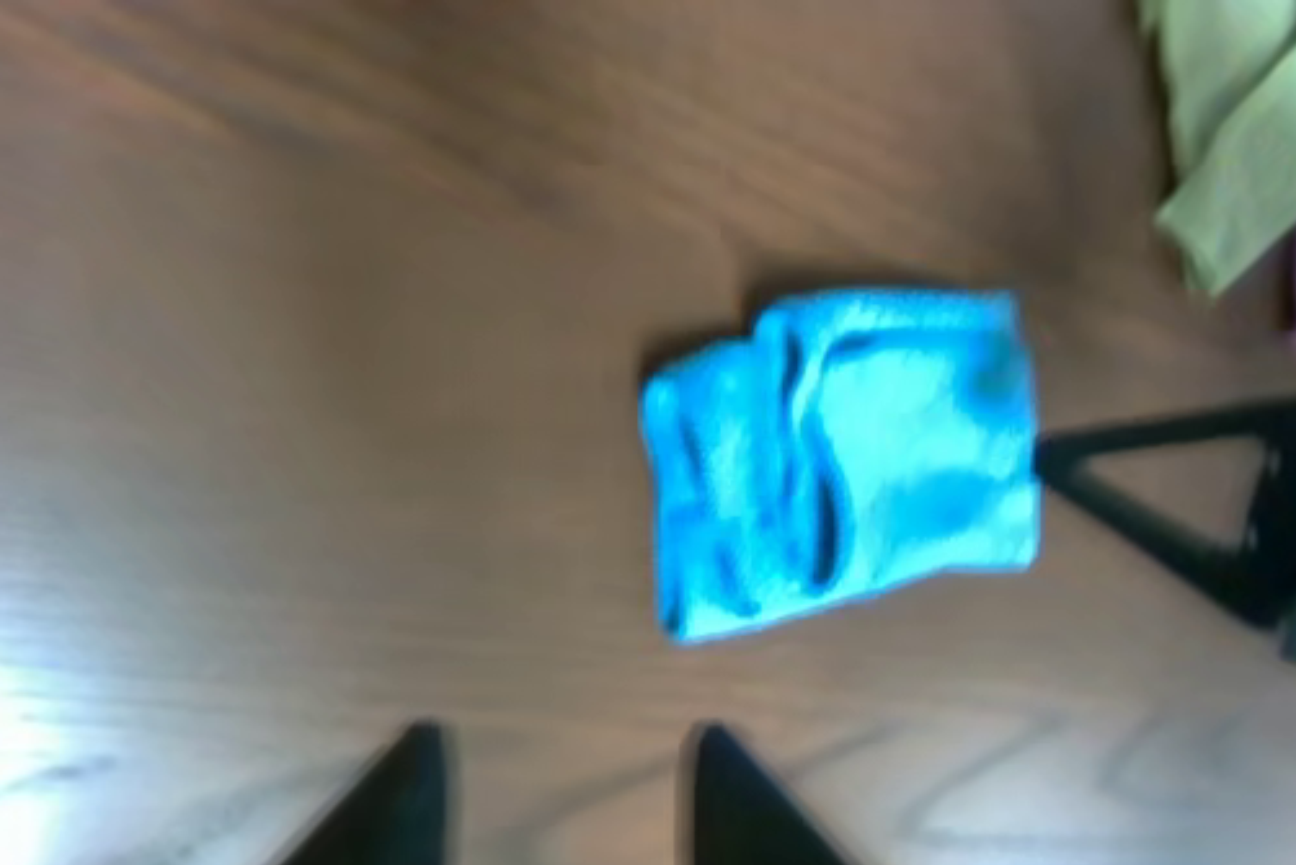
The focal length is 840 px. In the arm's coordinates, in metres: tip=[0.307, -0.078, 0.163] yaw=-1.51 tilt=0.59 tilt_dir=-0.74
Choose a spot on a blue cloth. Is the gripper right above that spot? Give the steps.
Blue cloth: at (840, 429)
Where the gripper would land: (302, 544)
Gap right in the image ≈ 0.179 m
Gap up in the image ≈ 0.036 m
Image right, in the arm's axes = (cos(yaw), sin(yaw)) = (cos(-1.51), sin(-1.51)) = (0.061, -0.998)
Image up, in the arm's axes = (-sin(yaw), cos(yaw)) = (0.998, 0.061)
Move = gap right * image right + gap up * image up = 0.179 * (0.061, -0.998) + 0.036 * (0.998, 0.061) = (0.047, -0.176) m
Goal = tip + move = (0.307, -0.078) + (0.047, -0.176) = (0.354, -0.254) m
Length of the move = sqrt(0.047^2 + (-0.176)^2) = 0.182 m
Lined up (within 0.02 m)? 0.182 >= 0.02, so no
